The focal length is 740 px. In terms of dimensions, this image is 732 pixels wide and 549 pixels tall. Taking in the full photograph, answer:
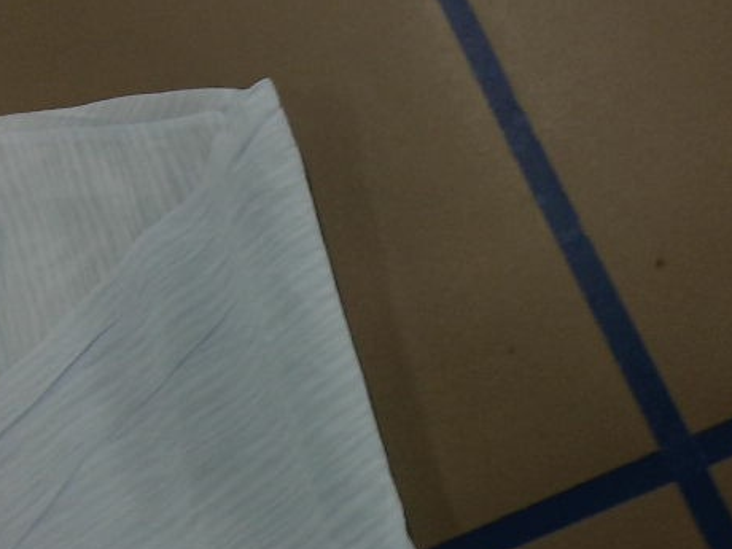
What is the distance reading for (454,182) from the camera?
0.262m

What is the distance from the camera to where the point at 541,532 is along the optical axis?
0.738ft

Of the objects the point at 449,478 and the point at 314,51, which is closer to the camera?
the point at 449,478

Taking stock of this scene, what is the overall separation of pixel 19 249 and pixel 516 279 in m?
0.206

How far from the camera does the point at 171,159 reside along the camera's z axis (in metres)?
0.300

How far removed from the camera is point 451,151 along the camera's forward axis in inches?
10.46

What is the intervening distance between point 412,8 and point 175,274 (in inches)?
5.40

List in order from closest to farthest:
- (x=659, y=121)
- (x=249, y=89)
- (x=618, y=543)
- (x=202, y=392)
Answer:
(x=618, y=543)
(x=659, y=121)
(x=202, y=392)
(x=249, y=89)

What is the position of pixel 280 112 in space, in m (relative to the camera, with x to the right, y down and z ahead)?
(-0.032, -0.061, 0.278)

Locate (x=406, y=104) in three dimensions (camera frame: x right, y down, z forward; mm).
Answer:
(15, -64, 276)

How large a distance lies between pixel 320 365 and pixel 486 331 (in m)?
0.057

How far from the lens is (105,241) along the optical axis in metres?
0.300

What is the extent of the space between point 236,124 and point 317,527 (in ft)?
0.504

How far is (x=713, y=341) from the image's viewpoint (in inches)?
8.82

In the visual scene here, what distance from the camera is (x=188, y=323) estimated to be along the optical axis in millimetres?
277

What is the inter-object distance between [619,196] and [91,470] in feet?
0.700

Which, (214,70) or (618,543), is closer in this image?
(618,543)

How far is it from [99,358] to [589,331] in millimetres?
182

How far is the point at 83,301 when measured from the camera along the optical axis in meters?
0.296

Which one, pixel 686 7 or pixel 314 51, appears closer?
pixel 686 7

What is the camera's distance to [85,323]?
0.293 metres

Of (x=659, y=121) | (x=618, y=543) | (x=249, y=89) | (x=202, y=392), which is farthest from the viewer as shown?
(x=249, y=89)

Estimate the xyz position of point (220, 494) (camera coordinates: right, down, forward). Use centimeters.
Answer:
(-5.0, 7.6, 25.6)
